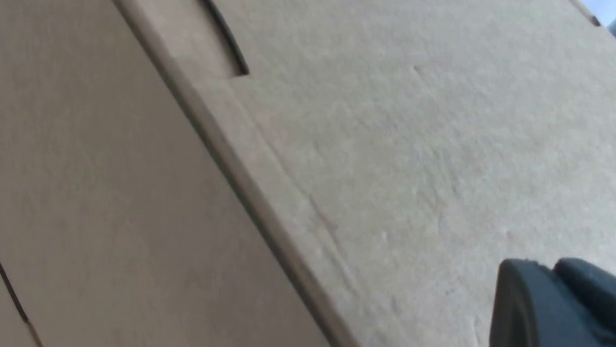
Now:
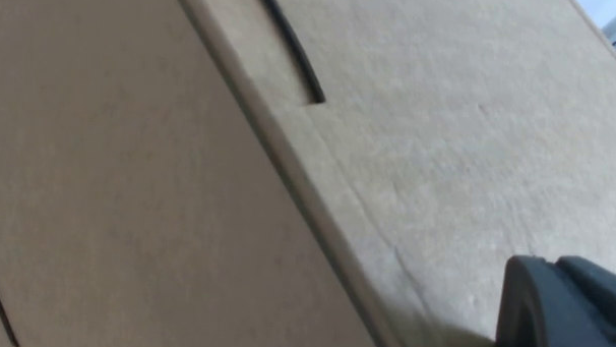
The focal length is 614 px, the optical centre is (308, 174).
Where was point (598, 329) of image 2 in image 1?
on the gripper
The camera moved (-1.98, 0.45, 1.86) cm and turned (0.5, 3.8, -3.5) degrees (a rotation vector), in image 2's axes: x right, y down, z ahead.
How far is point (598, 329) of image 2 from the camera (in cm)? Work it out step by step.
Same point in image 1: it moves with the camera, so can't triangulate
Depth by eye ≈ 8.9 cm
